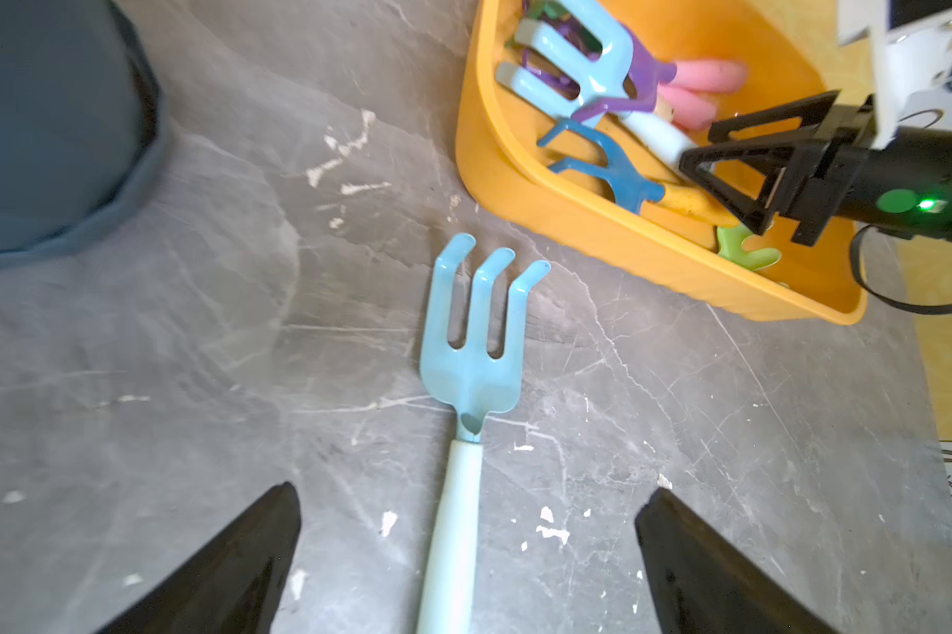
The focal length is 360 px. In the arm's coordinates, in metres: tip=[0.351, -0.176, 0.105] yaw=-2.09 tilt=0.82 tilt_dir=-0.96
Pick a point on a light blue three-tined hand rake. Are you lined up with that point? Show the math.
Light blue three-tined hand rake: at (475, 382)
Going straight down, the gripper lands at: (382, 456)
Error right in the picture ≈ 0.049 m
Error up in the picture ≈ 0.035 m
Picture right, in the arm's axes = (cos(yaw), sin(yaw)) = (cos(-2.09), sin(-2.09)) = (-0.496, -0.868)
Picture up, in the arm's axes = (-sin(yaw), cos(yaw)) = (0.868, -0.496)
Move = error right × picture right + error up × picture up = 0.049 × (-0.496, -0.868) + 0.035 × (0.868, -0.496) = (0.006, -0.060) m
Target = tip + move = (0.351, -0.176) + (0.006, -0.060) = (0.357, -0.236) m
Length of the move = √(0.006² + (-0.060)²) = 0.060 m
Lined up (within 0.02 m)? 0.060 ≥ 0.02, so no
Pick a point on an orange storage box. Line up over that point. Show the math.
Orange storage box: at (660, 246)
Going straight down, the gripper lands at: (382, 456)
Error right in the picture ≈ 0.137 m
Error up in the picture ≈ 0.106 m
Picture right, in the arm's axes = (cos(yaw), sin(yaw)) = (cos(-2.09), sin(-2.09)) = (-0.496, -0.868)
Picture up, in the arm's axes = (-sin(yaw), cos(yaw)) = (0.868, -0.496)
Move = error right × picture right + error up × picture up = 0.137 × (-0.496, -0.868) + 0.106 × (0.868, -0.496) = (0.024, -0.171) m
Target = tip + move = (0.351, -0.176) + (0.024, -0.171) = (0.375, -0.347) m
Length of the move = √(0.024² + (-0.171)²) = 0.173 m
Lined up already (within 0.02 m)? 0.173 ≥ 0.02, so no
